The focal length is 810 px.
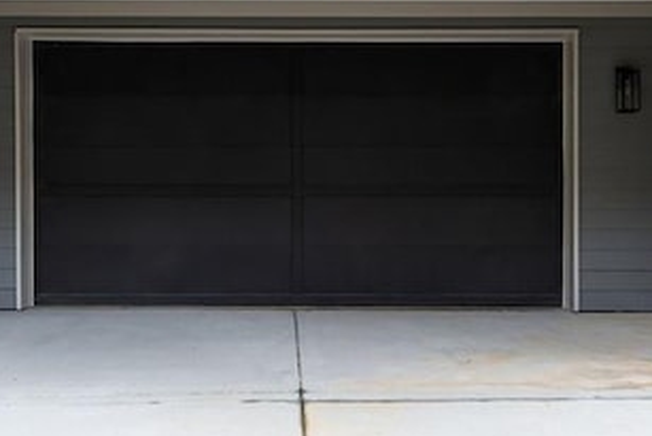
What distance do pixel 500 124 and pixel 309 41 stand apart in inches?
75.1

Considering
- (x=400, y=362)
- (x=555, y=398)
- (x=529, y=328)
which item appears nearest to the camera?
(x=555, y=398)

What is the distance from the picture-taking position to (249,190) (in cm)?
736

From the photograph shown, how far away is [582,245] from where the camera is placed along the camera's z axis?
24.1 feet

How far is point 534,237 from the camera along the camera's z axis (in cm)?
746

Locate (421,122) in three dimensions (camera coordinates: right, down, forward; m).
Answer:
(0.87, -0.88, 7.39)

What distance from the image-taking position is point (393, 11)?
6.89 m

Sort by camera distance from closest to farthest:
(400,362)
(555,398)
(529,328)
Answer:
1. (555,398)
2. (400,362)
3. (529,328)

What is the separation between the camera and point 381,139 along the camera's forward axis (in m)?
7.39

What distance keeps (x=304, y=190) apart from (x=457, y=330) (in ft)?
6.30

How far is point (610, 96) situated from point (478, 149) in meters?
1.26

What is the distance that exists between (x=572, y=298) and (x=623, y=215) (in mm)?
873

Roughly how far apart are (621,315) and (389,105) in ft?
9.02

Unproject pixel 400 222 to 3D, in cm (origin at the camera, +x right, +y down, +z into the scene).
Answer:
(68, 3, 741)

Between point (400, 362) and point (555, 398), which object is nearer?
point (555, 398)

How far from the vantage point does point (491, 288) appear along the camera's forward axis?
24.5ft

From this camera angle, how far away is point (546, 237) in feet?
24.5

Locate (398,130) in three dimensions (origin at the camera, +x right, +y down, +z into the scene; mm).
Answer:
(659, -801, 7396)

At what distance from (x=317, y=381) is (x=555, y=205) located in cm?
358

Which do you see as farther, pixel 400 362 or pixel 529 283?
pixel 529 283

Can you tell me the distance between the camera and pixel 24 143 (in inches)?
284

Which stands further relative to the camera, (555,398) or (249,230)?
(249,230)

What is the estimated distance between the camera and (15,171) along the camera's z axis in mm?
7175
